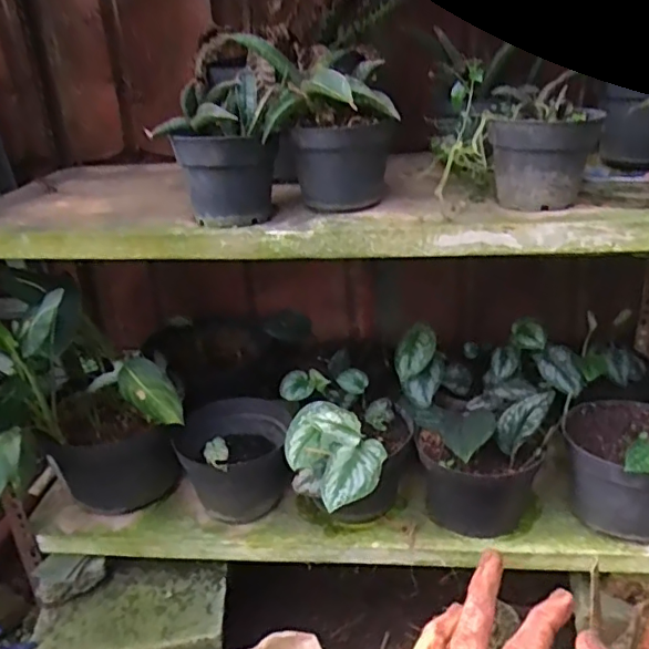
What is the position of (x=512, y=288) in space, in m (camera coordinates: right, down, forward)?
(0.356, -0.068, 1.198)

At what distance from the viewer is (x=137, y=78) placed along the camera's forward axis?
1239 mm

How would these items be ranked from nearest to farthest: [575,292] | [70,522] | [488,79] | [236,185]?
[236,185] < [488,79] < [70,522] < [575,292]

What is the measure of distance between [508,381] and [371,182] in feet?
1.37

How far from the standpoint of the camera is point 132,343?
4.632ft

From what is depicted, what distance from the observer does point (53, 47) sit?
109.1 centimetres

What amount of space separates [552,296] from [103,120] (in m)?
0.91

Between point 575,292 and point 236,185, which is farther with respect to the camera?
point 575,292

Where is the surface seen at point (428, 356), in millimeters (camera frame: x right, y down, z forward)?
(154, 47, 939)

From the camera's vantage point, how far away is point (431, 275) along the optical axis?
4.056ft

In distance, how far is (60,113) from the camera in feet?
3.75

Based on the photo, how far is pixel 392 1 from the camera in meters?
1.01

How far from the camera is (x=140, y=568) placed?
1.00m

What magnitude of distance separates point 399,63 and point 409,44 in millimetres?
32

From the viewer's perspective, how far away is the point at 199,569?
3.214ft

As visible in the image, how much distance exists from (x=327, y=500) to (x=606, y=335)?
2.135ft

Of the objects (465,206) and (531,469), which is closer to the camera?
(465,206)

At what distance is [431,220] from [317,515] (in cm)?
49.7

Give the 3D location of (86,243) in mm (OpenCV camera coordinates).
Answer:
(-273, -94, 727)

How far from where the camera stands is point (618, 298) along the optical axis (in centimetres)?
111.0

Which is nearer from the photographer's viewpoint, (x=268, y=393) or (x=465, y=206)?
(x=465, y=206)

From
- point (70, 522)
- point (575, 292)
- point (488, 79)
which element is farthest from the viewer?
point (575, 292)

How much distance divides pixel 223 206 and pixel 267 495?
447 mm
